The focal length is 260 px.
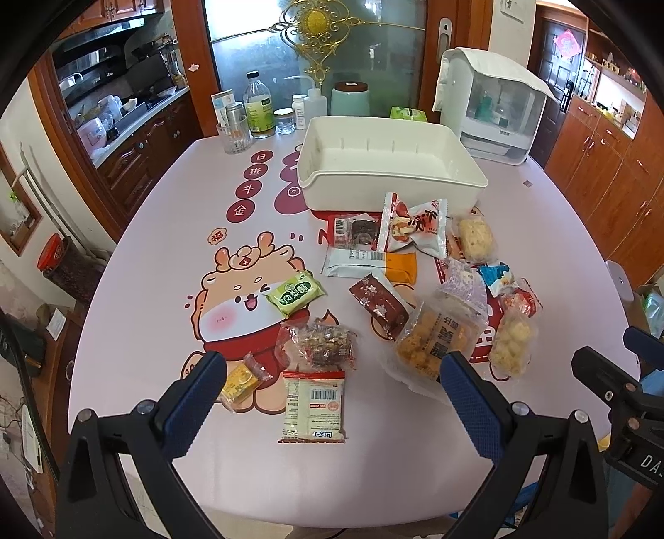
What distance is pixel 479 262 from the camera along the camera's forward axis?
1.104 feet

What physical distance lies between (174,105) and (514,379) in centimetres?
229.1

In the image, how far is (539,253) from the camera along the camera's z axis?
366 millimetres

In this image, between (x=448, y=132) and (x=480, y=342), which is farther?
(x=448, y=132)

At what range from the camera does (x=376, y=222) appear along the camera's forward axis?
1.243 feet

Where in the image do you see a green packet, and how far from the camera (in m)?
[296,292], 0.318 m

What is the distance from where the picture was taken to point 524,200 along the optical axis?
45.3cm

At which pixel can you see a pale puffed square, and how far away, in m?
(475, 239), 0.348 m

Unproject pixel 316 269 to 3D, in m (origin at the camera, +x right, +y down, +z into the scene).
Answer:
(-0.020, -0.016, 0.358)

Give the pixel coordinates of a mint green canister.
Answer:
[351,100]

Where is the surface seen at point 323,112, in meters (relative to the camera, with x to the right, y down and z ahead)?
(-0.019, -0.441, 0.563)

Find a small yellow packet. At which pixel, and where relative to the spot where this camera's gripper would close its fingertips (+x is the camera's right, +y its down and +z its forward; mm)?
(241, 384), offset (-99, 80, 124)

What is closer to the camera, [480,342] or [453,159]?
[480,342]

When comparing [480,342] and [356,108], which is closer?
[480,342]

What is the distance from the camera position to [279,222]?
0.414 m

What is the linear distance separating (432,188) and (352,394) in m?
0.315

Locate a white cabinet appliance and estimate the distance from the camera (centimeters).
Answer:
(494,112), 42.7 centimeters

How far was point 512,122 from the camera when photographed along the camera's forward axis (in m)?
0.428

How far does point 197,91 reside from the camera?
0.525 meters

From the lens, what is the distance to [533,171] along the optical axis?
0.535m

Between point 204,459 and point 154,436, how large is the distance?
25.6 cm

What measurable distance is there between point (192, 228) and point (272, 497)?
1.462 feet

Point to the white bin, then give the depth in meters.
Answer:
(390, 166), 0.498 meters
